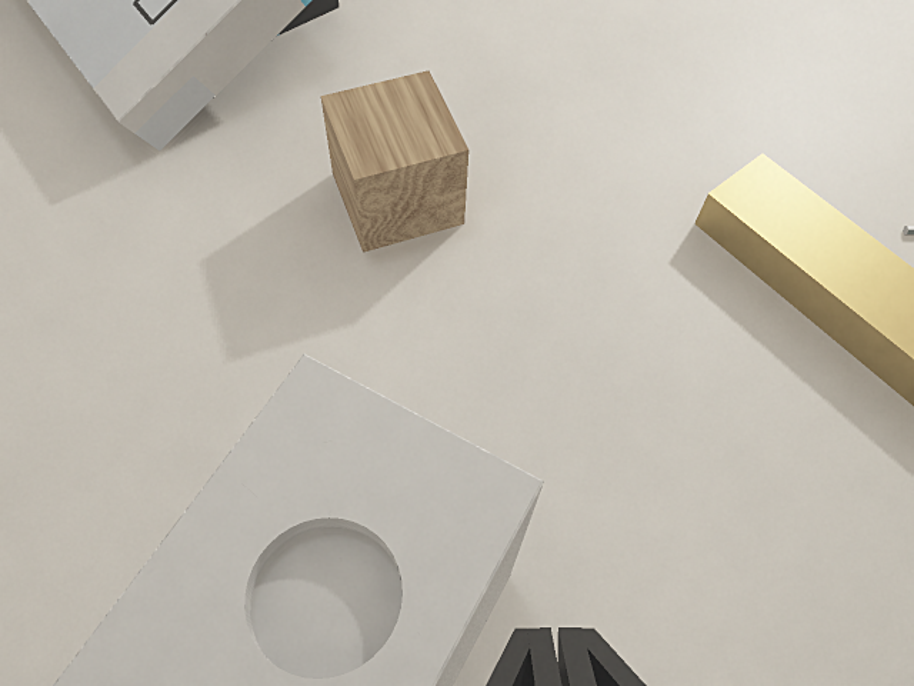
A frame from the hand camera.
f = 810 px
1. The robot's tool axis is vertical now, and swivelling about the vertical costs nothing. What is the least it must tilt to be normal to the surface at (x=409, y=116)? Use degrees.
roughly 0 degrees
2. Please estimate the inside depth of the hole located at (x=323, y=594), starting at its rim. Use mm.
roughly 6 millimetres
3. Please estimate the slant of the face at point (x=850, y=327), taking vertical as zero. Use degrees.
roughly 0 degrees
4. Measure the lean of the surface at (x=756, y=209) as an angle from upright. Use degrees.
roughly 90 degrees
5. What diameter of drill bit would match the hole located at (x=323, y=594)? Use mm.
roughly 28 millimetres
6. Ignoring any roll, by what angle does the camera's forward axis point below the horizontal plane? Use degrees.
roughly 60 degrees
